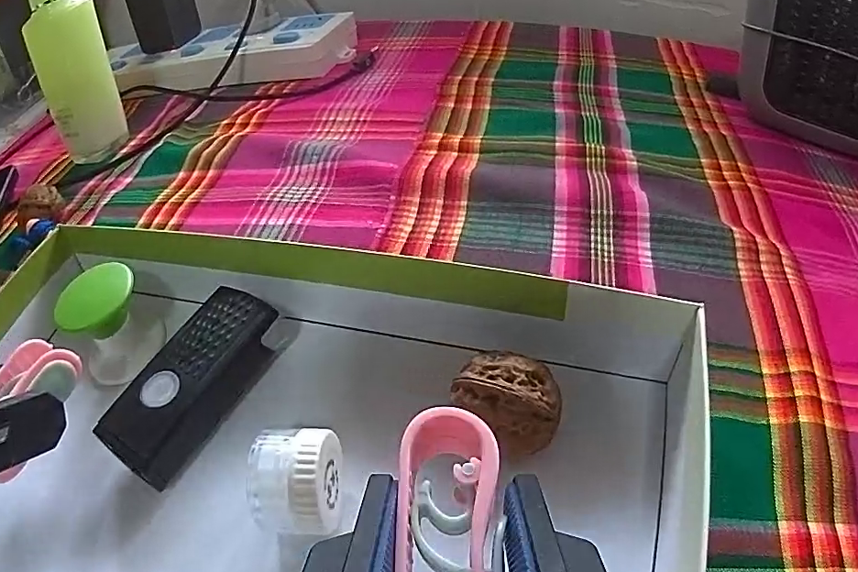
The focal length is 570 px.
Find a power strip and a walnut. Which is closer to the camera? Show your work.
Power strip: at (310, 45), depth ≈ 32.4 cm
Walnut: at (513, 392), depth ≈ 14.1 cm
Depths: 14.1 < 32.4
Answer: walnut
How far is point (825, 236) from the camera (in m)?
0.213
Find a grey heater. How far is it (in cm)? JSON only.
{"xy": [840, 45], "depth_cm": 21.6}
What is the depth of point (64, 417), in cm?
13.9
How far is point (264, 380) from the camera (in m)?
0.177
